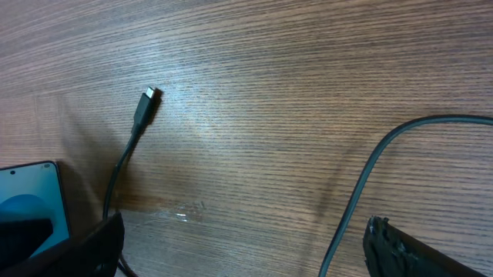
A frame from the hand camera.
[request] What forward distance along the gripper's pointing direction separates the fingertips from the phone at (31, 193)?
[reply] approximately 10.2 centimeters
[request] The phone at (31, 193), relative to the gripper: left side or right side?
[reply] left
